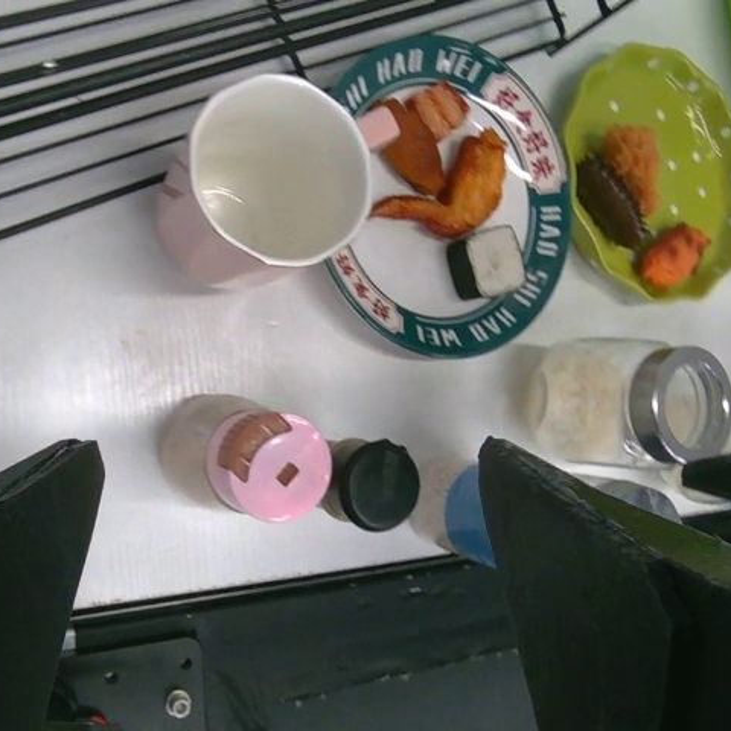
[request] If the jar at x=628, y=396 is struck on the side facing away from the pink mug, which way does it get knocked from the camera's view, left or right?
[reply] left
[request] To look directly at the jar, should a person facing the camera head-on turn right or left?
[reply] left
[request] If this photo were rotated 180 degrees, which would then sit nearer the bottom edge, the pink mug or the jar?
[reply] the pink mug
